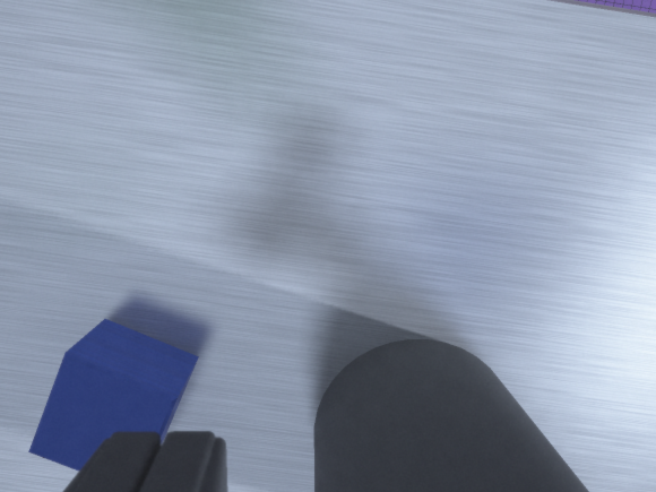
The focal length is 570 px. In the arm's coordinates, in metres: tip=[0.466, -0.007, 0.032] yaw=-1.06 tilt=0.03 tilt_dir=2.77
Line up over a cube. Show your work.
Cube: pixel (110, 393)
Where the gripper would land: (242, 302)
Gap right in the image ≈ -0.043 m
Gap up in the image ≈ -0.021 m
Image right, in the arm's axes = (cos(yaw), sin(yaw)) = (cos(-1.06), sin(-1.06)) = (0.489, -0.872)
Image up, in the arm's axes = (-sin(yaw), cos(yaw)) = (0.872, 0.489)
Move = gap right × image right + gap up × image up = -0.043 × (0.489, -0.872) + (-0.021) × (0.872, 0.489) = (-0.039, 0.027) m
Goal = tip + move = (0.466, -0.007) + (-0.039, 0.027) = (0.427, 0.020) m
Length of the move = √((-0.039)² + 0.027²) = 0.047 m
Lined up to begin with (within 0.02 m)? 0.047 ≥ 0.02, so no
